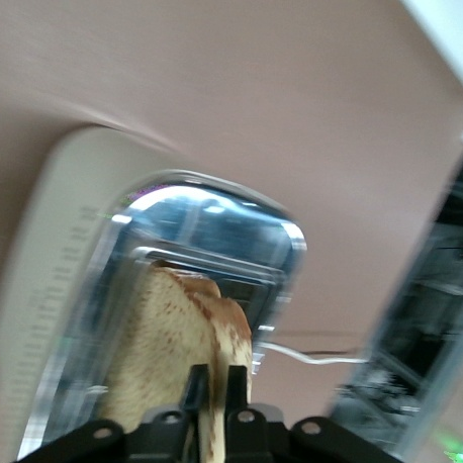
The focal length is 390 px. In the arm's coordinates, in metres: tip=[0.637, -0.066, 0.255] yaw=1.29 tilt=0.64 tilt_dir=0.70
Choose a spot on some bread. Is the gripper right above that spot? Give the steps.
Bread: pixel (169, 349)
Going straight down, the gripper lands at: (83, 204)
Offset right in the image ≈ -0.010 m (measured parallel to the ground, though from here the point appears right of the landing spot)
Offset up in the image ≈ 0.002 m
Image right, in the arm's axes = (cos(yaw), sin(yaw)) = (cos(1.29), sin(1.29)) = (0.277, 0.961)
Image up, in the arm's axes = (-sin(yaw), cos(yaw)) = (-0.961, 0.277)
Move = offset right * image right + offset up * image up = -0.010 * (0.277, 0.961) + 0.002 * (-0.961, 0.277) = (-0.005, -0.009) m
New position = tip + move = (0.637, -0.066) + (-0.005, -0.009) = (0.632, -0.075) m
Distance to move = sqrt((-0.005)^2 + (-0.009)^2) = 0.010 m
Lined up (within 0.02 m)? 0.010 < 0.02, so yes
